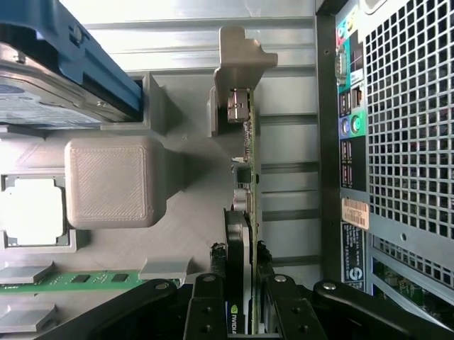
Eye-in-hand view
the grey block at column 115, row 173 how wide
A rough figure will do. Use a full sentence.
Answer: The grey block at column 115, row 173 is approximately 30mm in width.
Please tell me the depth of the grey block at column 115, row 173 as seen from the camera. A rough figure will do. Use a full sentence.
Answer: The grey block at column 115, row 173 lies at roughly 85mm from the camera.
